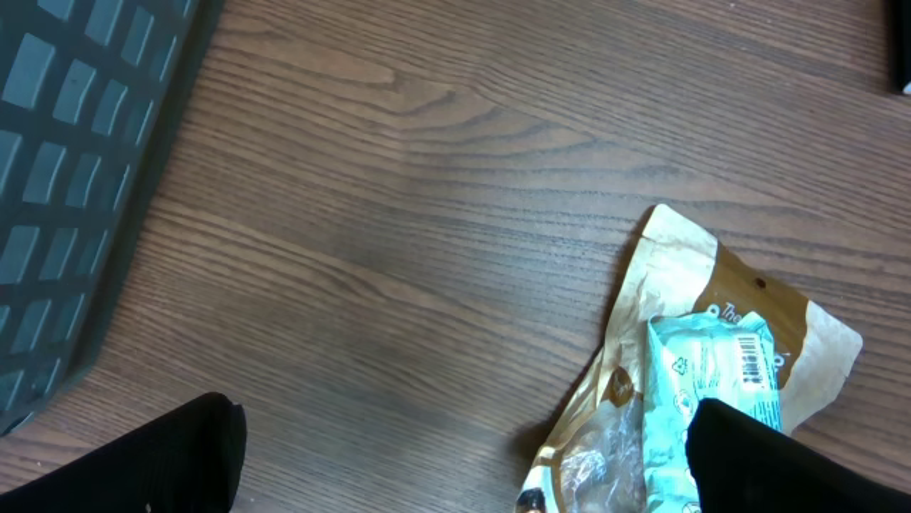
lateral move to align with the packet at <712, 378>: right by 0.132 metres
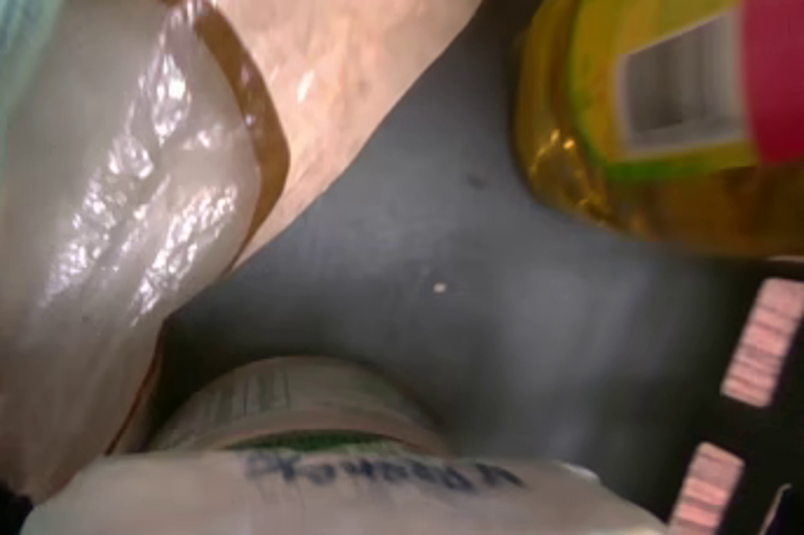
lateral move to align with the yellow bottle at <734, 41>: right by 0.044 metres
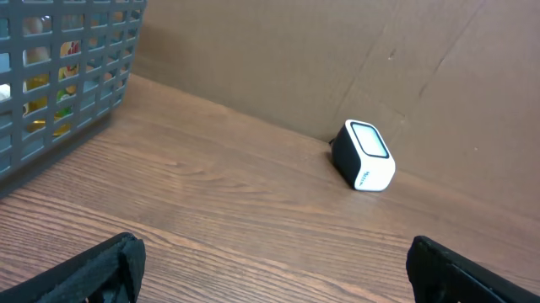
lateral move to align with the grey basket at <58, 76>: left by 0.186 metres
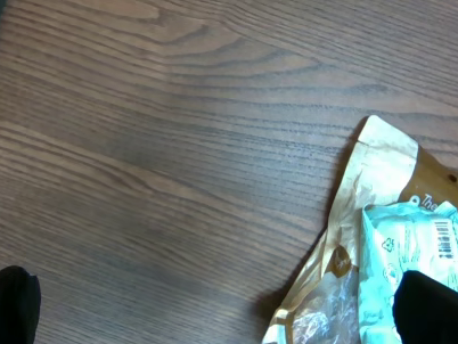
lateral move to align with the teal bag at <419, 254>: right by 0.136 metres
